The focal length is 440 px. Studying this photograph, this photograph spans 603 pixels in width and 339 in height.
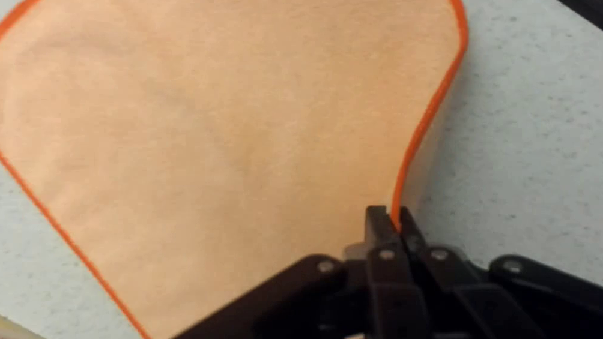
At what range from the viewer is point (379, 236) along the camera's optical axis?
0.14 meters

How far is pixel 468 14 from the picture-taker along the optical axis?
22.1 cm

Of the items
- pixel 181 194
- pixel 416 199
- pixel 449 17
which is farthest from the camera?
pixel 181 194

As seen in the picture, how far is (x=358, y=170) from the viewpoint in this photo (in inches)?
9.63

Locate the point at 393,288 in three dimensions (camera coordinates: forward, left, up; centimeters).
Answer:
(10.3, -2.2, -2.8)

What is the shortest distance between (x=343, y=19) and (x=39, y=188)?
0.21 m

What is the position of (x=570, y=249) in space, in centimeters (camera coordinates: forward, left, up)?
(23.4, -14.4, -4.3)

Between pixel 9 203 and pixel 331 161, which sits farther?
pixel 9 203

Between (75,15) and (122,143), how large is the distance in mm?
76

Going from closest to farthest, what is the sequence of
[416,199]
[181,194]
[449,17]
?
1. [449,17]
2. [416,199]
3. [181,194]

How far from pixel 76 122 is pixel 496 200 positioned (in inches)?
9.69

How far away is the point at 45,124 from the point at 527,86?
274 mm

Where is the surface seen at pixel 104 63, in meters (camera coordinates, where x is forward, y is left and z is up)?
(0.256, 0.113, 0.061)

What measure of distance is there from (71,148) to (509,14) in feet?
0.84

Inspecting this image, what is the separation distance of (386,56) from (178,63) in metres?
0.12

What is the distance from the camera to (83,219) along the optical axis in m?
0.28

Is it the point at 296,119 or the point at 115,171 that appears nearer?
the point at 296,119

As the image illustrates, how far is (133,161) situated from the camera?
0.872 ft

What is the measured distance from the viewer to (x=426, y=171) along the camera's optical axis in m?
0.24

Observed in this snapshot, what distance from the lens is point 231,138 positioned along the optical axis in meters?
0.25

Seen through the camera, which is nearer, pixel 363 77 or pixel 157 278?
pixel 363 77

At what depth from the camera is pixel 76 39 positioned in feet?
0.84

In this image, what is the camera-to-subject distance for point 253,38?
0.787 ft
